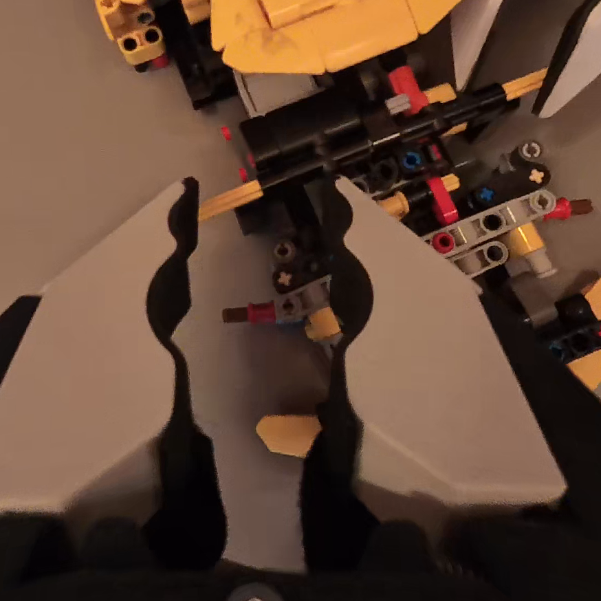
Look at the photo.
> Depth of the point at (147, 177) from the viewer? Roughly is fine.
7 inches
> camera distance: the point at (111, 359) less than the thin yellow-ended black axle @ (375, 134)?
yes
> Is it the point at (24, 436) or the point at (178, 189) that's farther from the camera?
the point at (178, 189)
